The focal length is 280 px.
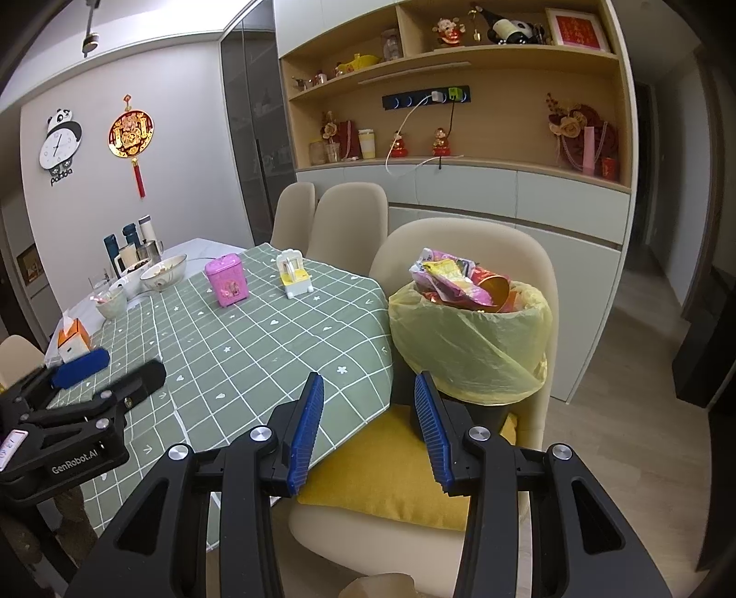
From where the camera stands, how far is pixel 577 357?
0.947 m

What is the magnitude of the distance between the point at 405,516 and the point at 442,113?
1.503 metres

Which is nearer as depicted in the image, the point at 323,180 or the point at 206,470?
the point at 206,470

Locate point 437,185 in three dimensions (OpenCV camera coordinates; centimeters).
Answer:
(27.2, -49.5, 103.6)

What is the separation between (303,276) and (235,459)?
52.9cm

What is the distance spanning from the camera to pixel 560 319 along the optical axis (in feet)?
3.080

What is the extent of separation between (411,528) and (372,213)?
1.035m

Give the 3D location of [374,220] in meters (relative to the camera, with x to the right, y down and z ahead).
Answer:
(0.022, -0.349, 1.076)

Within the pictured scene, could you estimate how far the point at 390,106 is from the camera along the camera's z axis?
1.224m

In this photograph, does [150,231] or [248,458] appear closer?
[248,458]

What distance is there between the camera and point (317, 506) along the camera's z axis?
46.8 centimetres

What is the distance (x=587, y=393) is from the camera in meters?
1.051

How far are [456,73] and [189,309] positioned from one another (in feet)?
4.618

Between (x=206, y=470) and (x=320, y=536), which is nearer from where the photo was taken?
(x=206, y=470)

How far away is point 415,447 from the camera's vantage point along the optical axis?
1.534 feet

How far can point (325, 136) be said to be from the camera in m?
1.520

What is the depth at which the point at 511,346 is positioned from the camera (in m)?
0.343
